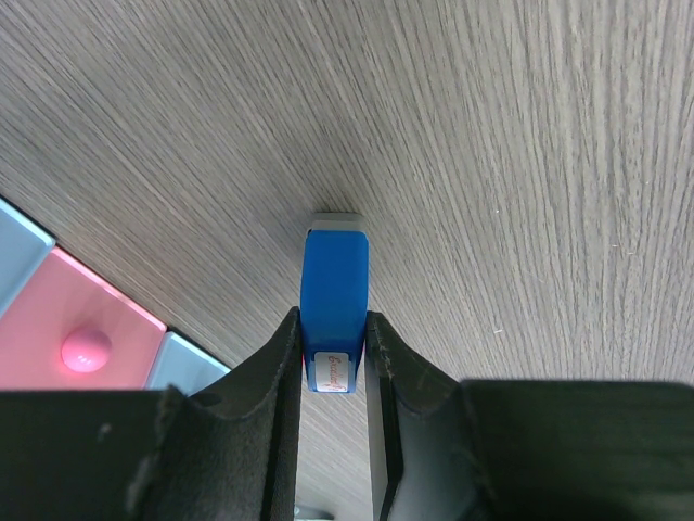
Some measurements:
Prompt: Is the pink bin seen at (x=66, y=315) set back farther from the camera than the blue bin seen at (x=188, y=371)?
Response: Nope.

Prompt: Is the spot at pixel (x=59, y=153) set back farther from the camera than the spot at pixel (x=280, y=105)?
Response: Yep.

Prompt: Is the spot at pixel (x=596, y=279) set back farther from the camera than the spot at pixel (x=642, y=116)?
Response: Yep.

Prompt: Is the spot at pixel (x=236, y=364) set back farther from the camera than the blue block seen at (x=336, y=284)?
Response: Yep.

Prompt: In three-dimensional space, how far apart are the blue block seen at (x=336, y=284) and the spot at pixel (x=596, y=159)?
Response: 9.1 cm.

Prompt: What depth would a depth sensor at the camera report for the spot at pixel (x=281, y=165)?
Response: 14.6 cm.

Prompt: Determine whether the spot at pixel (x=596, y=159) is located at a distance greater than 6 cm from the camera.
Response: Yep.

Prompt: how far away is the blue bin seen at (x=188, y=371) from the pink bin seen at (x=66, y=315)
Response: 7.3 cm.

